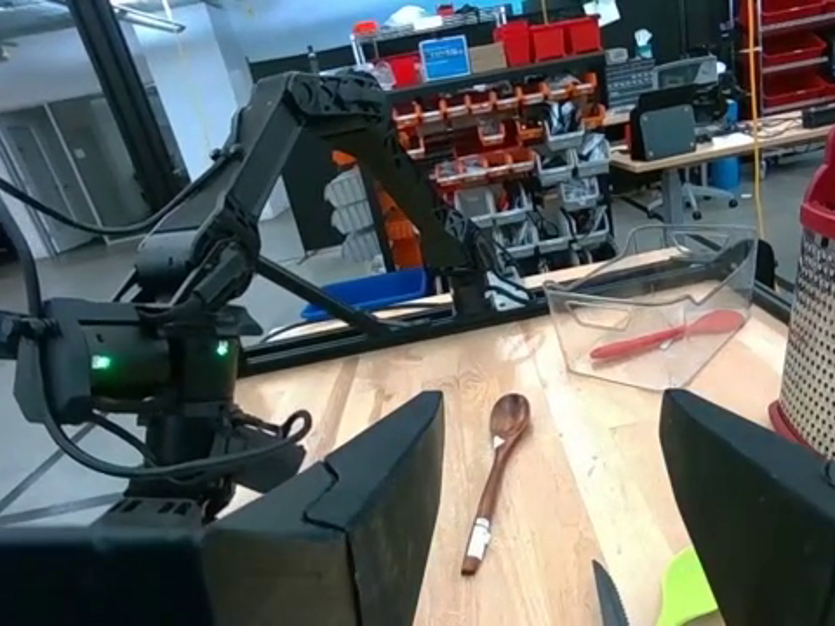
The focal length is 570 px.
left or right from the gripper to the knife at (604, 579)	Right
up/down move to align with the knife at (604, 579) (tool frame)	Down: 24.3 cm
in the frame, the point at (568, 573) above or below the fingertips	Below
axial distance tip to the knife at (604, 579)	19.7 cm
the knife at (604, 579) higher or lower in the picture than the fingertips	Lower
